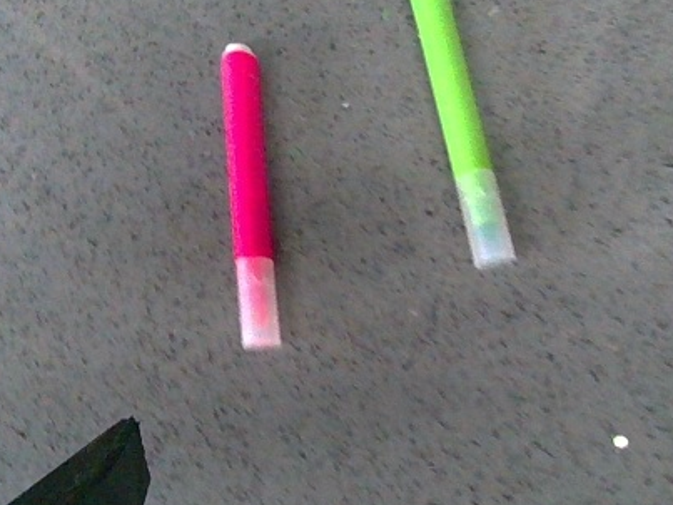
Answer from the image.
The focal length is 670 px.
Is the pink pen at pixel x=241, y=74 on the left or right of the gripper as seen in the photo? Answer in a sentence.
In the photo, the pink pen at pixel x=241, y=74 is found to the left of the gripper.
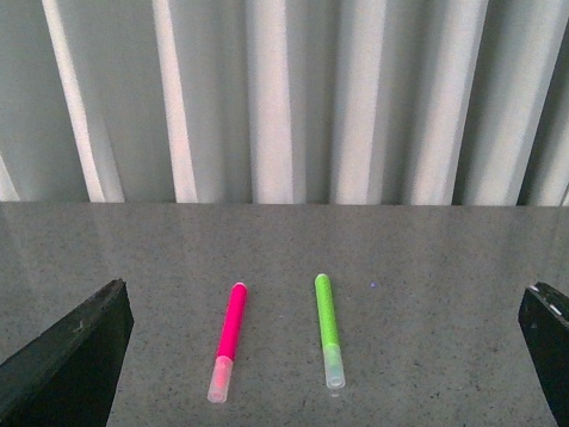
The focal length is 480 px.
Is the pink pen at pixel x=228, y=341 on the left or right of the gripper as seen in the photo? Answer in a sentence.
In the photo, the pink pen at pixel x=228, y=341 is found to the left of the gripper.
